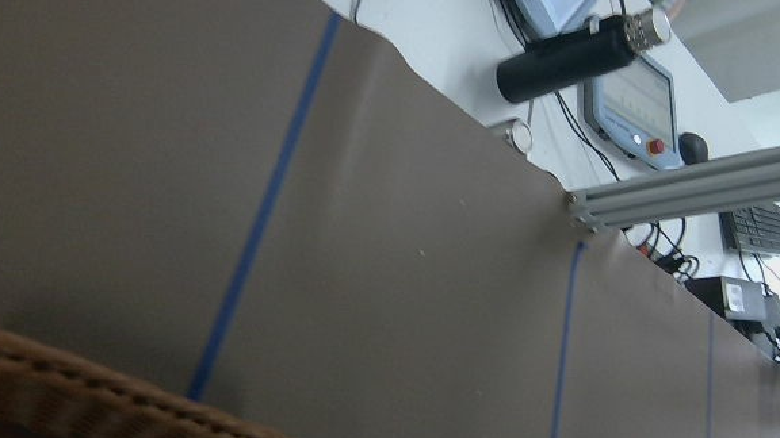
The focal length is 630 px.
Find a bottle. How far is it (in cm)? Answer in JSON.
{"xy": [554, 62], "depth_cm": 82.5}
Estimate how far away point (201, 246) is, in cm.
41.1
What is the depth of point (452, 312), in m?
0.571
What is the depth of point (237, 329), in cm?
42.0
